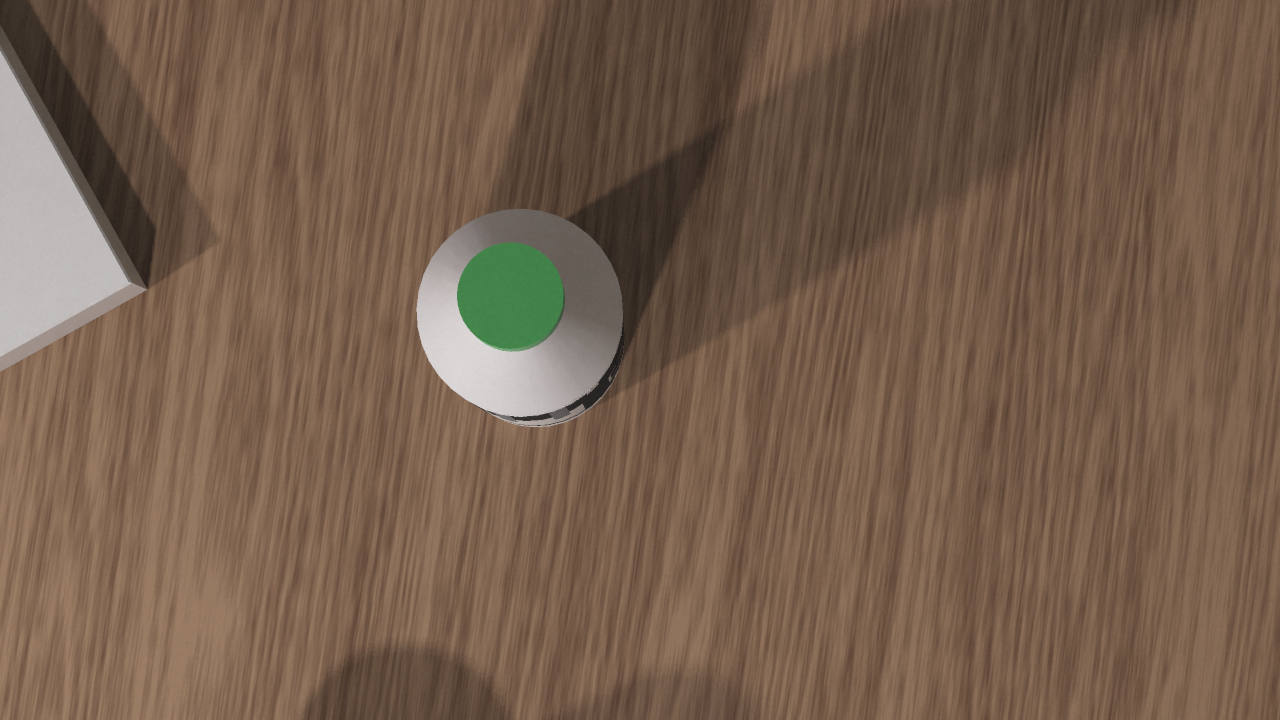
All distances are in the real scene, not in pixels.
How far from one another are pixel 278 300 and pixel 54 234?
81 millimetres

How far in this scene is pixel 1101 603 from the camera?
838 millimetres

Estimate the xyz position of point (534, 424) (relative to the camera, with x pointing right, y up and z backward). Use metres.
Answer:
(-0.036, -0.022, -0.809)

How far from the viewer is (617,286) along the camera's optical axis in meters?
0.715

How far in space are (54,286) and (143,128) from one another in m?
0.070

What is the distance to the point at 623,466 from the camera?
84.0 cm

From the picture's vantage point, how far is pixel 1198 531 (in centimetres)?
83.9

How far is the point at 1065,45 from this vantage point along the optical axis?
0.849 m

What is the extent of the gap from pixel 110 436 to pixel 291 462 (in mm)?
65

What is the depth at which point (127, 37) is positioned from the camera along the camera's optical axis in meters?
0.848

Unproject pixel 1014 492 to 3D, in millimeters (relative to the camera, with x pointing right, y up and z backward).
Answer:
(134, -47, -840)

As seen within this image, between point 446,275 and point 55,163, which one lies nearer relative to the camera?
point 446,275

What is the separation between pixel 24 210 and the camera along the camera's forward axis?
2.681 ft

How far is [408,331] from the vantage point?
33.17 inches

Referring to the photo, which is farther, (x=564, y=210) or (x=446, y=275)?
(x=564, y=210)

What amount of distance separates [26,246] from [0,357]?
4.0 cm
